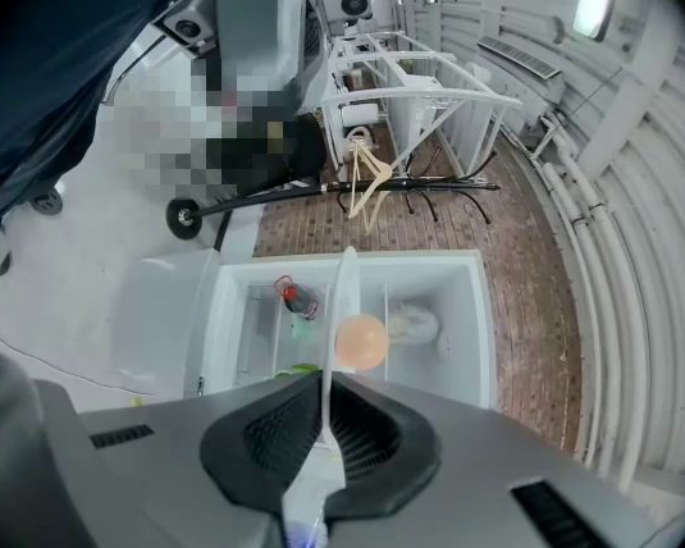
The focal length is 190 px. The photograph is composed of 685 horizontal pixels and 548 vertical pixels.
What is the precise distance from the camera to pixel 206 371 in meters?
0.479

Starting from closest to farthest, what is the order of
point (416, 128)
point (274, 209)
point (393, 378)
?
point (393, 378) → point (416, 128) → point (274, 209)

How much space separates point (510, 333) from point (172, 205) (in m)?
2.083

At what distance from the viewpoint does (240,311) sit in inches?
25.35

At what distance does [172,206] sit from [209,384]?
1.125 metres

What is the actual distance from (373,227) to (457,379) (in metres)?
0.949

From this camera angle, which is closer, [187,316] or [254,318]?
[187,316]

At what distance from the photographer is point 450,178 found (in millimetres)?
743

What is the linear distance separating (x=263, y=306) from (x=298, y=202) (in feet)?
3.184

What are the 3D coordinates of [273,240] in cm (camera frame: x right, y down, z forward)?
(-47.9, -23.9, 128.8)

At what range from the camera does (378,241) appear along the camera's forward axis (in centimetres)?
115.6

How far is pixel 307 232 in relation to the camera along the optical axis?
126.3 centimetres

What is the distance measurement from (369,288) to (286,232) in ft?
2.699

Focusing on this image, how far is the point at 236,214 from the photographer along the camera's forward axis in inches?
55.16

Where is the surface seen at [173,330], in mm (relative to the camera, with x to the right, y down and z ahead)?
(-515, 171, 458)

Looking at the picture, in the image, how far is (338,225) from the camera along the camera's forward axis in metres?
1.244

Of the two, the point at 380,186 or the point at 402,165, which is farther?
the point at 402,165

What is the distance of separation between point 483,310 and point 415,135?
3.506 feet

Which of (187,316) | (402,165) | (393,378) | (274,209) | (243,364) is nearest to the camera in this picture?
(187,316)

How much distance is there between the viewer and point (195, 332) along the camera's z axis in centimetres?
47.4

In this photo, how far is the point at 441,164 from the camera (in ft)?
4.216

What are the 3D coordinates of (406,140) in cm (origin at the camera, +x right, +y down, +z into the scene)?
(40.6, -84.0, 105.7)

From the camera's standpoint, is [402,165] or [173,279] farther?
[402,165]
